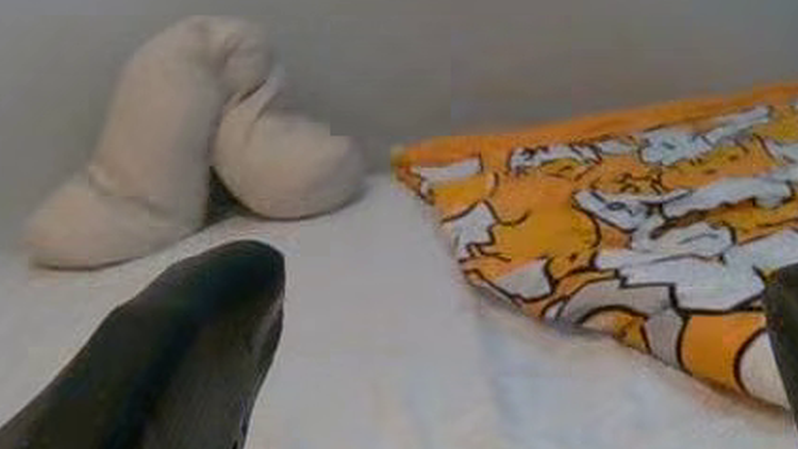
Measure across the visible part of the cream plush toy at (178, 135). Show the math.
True size ≈ 26.0 cm
Edge pixels: (154, 38), (200, 225)
Size in pixels = √((200 − 154)² + (225 − 38)²) = 193 px
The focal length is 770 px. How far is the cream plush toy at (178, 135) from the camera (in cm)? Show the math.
Depth = focal length × true size ÷ size in pixels = 770 × 26.0 ÷ 193 = 103.7 cm
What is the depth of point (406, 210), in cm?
101.5
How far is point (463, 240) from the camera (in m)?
0.836
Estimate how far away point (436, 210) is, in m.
0.979
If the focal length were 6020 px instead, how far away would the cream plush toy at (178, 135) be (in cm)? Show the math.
Depth = focal length × true size ÷ size in pixels = 6020 × 26.0 ÷ 193 = 811.0 cm
